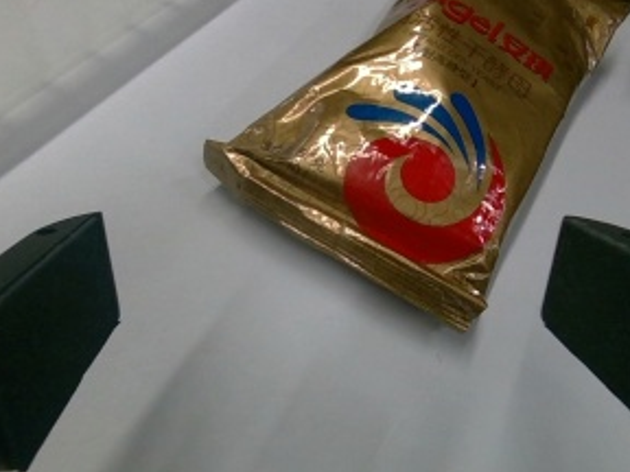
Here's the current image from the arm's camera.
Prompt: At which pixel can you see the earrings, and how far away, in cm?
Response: No earrings visible.

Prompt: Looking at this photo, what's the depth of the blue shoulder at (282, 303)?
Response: Not in the image.

Prompt: Find a packet and give the pixel.
Response: (423, 147)

